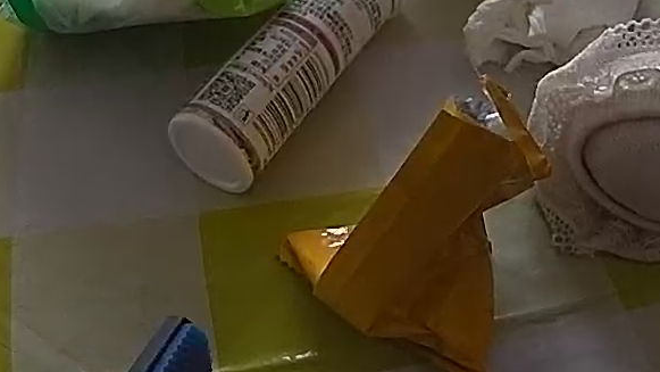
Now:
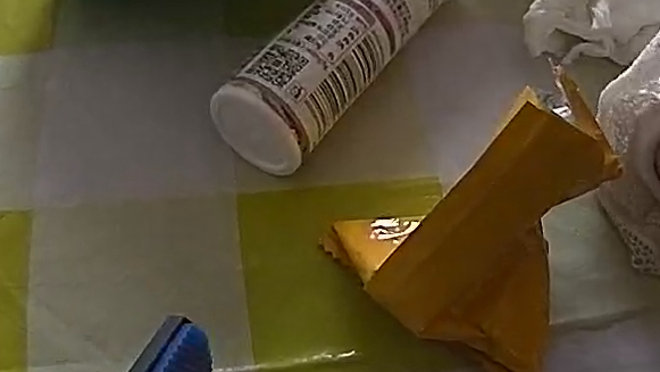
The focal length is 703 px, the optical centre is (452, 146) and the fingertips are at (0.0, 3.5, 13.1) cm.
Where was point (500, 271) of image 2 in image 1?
[440, 271]
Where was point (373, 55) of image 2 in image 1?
[317, 75]
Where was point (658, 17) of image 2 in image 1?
[594, 21]
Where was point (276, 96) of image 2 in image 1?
[226, 119]
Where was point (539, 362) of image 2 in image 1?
[485, 355]
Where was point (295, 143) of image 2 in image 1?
[246, 162]
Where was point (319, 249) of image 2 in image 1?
[276, 260]
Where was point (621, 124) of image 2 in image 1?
[554, 125]
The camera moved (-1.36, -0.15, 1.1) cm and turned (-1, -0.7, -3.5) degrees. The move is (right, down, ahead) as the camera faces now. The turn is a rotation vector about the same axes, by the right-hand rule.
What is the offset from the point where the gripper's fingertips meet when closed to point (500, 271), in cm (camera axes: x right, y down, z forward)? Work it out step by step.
Same point in image 1: (440, 271)
Lens distortion: small
Without the rotation = (440, 271) rotated by (1, 0.7, 3.5) degrees = (441, 258)
Disparity in x = 441 - 500 = -59 px
Pixels from centre = 441 - 452 = -11 px
Depth = (focal length * move right - pixels from centre * move ahead) / disparity = (703 * (-1.36) - (-11) * 1.1) / (-59) = (-956.08 - (-12.1)) / (-59) = -943.98 / (-59) = 16.0 cm
Right of the camera = (x - centre x) * depth / focal length = (500 - 452) * 16.0 / 703 = 1.1 cm
Down from the camera = (y - centre y) * depth / focal length = (271 - 146) * 16.0 / 703 = 2.8 cm
From the fingertips = (right, down, depth) - fingertips = (1.1, 2.8, 16.0) - (0.0, 3.5, 13.1) = (1.1, -0.7, 2.9) cm
Between the fingers? no
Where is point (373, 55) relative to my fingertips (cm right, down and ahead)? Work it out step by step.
Same point in image 1: (317, 75)
Lens distortion: small
Without the rotation = (317, 75) rotated by (1, 0.7, 3.5) degrees = (331, 55)
Disparity in x = 331 - 373 = -42 px
Pixels from centre = 331 - 452 = -121 px
Depth = (focal length * move right - pixels from centre * move ahead) / disparity = (703 * (-1.36) - (-121) * 1.1) / (-42) = (-956.08 - (-133.1)) / (-42) = -822.98 / (-42) = 19.6 cm
Right of the camera = (x - centre x) * depth / focal length = (373 - 452) * 19.6 / 703 = -2.2 cm
Down from the camera = (y - centre y) * depth / focal length = (55 - 146) * 19.6 / 703 = -2.5 cm
From the fingertips = (right, down, depth) - fingertips = (-2.2, -2.5, 19.6) - (0.0, 3.5, 13.1) = (-2.2, -6.0, 6.5) cm
Between the fingers? no
